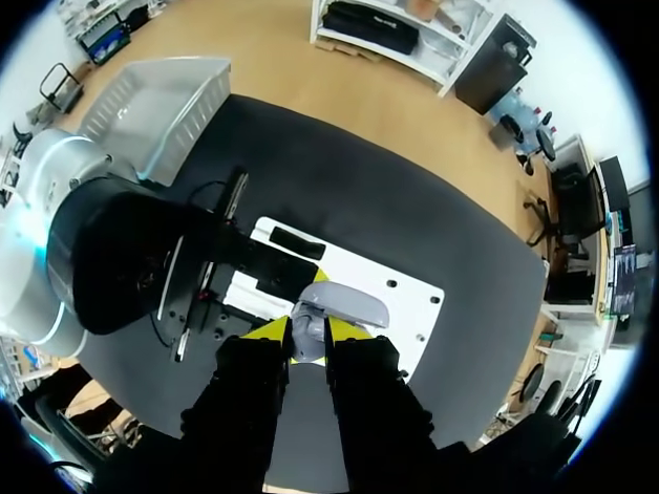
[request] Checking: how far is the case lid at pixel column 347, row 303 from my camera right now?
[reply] 0.104m
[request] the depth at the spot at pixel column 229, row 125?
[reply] 0.299m
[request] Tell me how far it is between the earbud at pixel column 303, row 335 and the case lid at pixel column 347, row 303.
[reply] 0.027m
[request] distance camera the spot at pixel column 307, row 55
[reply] 1.198m
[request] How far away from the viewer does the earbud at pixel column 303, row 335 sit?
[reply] 0.105m
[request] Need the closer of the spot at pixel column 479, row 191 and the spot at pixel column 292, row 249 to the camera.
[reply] the spot at pixel column 292, row 249
